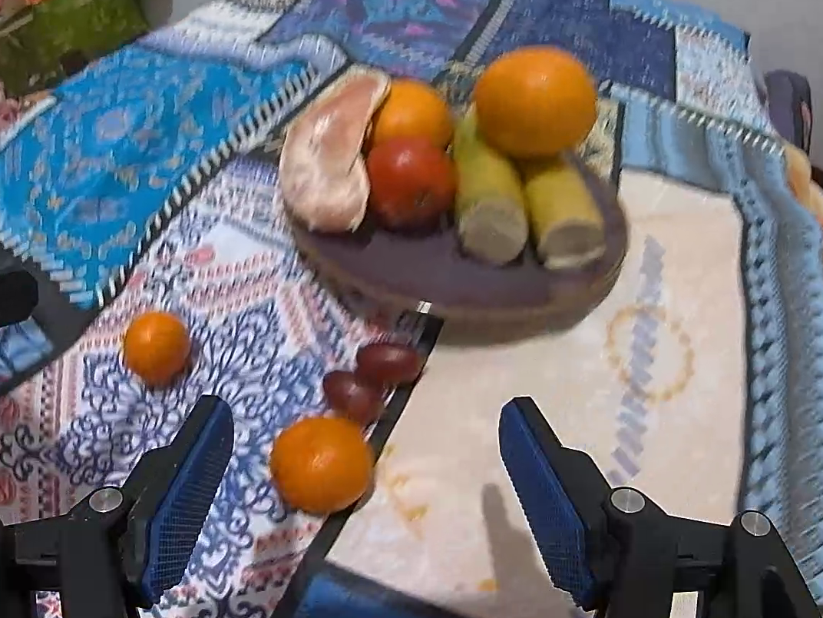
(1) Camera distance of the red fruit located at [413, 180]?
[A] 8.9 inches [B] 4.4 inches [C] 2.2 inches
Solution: [A] 8.9 inches
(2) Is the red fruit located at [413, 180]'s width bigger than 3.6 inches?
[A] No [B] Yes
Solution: [A] No
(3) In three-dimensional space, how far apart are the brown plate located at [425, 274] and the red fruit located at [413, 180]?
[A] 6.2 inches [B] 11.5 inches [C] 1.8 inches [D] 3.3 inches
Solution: [C] 1.8 inches
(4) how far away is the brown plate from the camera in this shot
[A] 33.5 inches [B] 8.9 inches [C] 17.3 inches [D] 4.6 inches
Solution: [B] 8.9 inches
